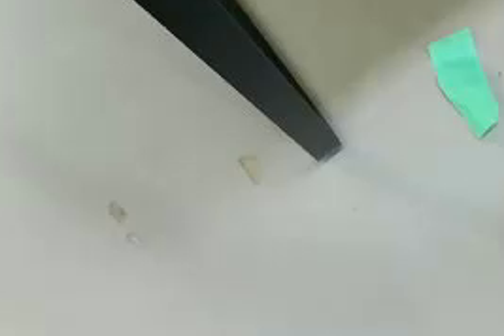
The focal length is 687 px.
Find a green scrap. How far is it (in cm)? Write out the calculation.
Position in the image: (461, 82)
Edges: (442, 94), (488, 77)
Apparent size = sqrt((488 - 442)^2 + (94 - 77)^2) = 49 px
Physical size: about 1.8 cm
Depth = focal length * physical size / apparent size = 687 * 1.8 / 49 = 25.2 cm
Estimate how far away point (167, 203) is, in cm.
26.2
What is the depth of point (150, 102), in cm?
27.0
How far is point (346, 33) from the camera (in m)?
0.258
